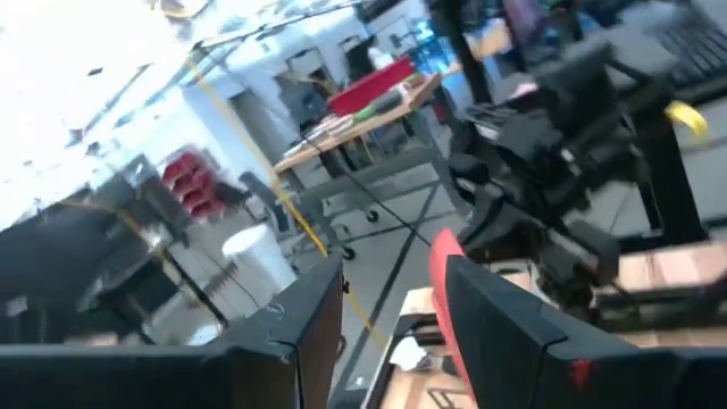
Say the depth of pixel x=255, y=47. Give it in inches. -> Approximately 175 inches.
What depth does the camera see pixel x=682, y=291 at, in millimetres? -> Estimated at 558 millimetres.
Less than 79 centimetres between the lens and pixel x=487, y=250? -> Yes.
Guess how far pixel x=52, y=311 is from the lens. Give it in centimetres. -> The camera is 226 centimetres from pixel x=52, y=311.
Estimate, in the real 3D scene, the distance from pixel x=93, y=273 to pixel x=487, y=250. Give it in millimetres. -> About 2814 millimetres, straight-line.
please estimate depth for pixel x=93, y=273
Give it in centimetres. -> About 237 centimetres from the camera.
